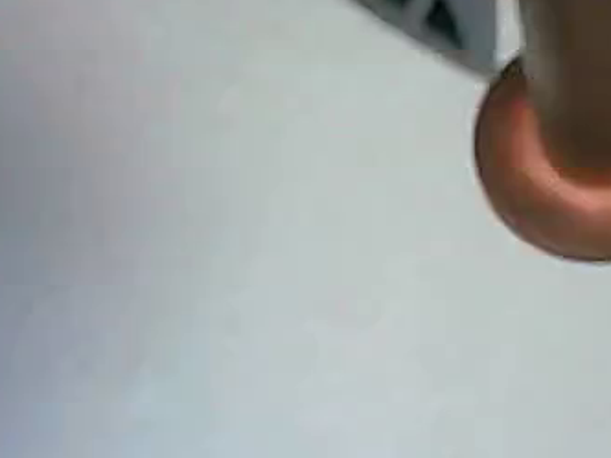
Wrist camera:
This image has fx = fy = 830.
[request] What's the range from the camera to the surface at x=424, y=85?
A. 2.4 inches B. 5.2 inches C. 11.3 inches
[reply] C. 11.3 inches
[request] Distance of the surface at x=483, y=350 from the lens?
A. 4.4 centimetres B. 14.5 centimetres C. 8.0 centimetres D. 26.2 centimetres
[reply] D. 26.2 centimetres
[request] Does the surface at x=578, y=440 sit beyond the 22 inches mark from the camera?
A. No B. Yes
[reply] A. No
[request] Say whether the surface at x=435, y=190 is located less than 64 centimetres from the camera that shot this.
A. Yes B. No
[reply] A. Yes
